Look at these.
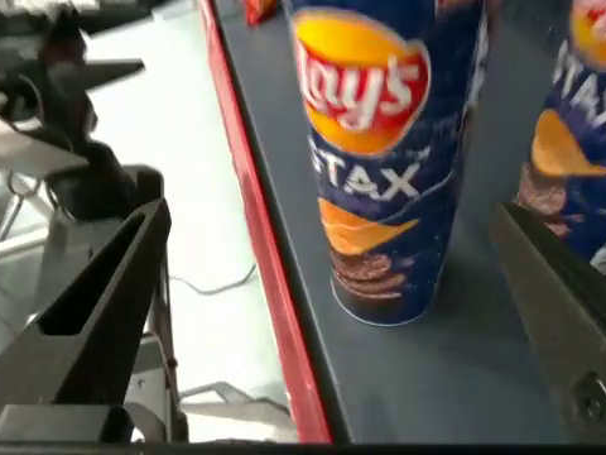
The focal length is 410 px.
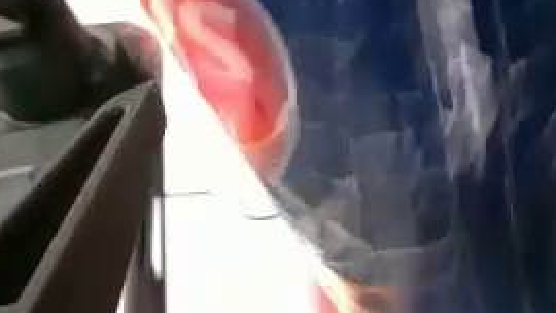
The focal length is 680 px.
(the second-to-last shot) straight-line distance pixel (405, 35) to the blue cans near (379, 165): 0.047 m
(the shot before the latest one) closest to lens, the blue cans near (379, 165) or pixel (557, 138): the blue cans near (379, 165)
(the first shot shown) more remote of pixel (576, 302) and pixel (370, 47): pixel (370, 47)
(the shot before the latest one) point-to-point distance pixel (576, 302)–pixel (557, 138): 0.143 m
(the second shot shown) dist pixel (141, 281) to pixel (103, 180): 0.359 m
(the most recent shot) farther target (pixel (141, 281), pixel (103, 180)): pixel (141, 281)
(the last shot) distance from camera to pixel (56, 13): 0.478 m
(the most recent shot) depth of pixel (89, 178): 0.104 m
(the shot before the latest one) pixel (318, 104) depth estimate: 0.130 m
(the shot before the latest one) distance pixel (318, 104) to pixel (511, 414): 0.194 m
